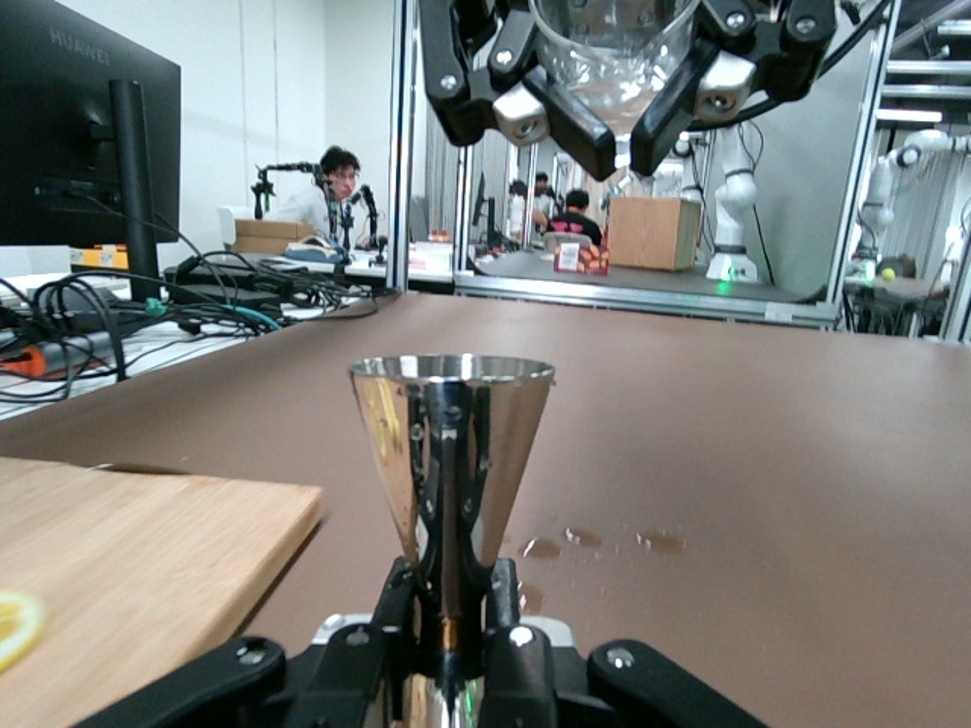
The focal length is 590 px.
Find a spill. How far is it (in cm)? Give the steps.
Position in the image: (659, 542)
Endpoints: (639, 542), (685, 542)
Apparent span = 685 - 639 = 46 px
Physical span ≈ 2.7 cm
Depth = focal length · physical span / apparent span = 590 · 2.7 / 46 = 34.6 cm
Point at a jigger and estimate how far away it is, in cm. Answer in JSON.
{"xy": [452, 417], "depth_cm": 11.0}
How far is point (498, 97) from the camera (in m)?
0.266
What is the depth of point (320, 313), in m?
1.065
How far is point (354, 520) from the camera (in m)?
0.342
